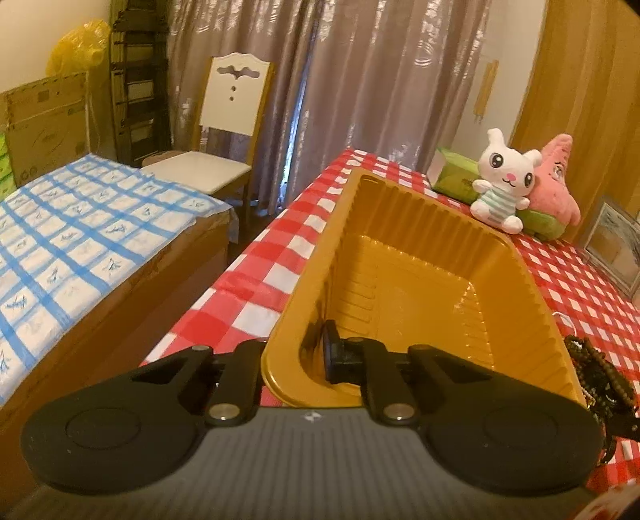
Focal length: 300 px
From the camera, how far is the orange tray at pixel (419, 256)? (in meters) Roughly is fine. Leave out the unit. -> 0.33
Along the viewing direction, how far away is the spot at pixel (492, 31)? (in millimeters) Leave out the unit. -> 788
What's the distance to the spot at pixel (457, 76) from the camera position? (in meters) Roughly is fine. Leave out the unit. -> 1.14
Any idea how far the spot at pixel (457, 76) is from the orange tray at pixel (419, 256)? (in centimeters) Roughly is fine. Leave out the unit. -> 132
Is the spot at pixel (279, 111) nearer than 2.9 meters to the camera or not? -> yes
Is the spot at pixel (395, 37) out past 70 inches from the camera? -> no
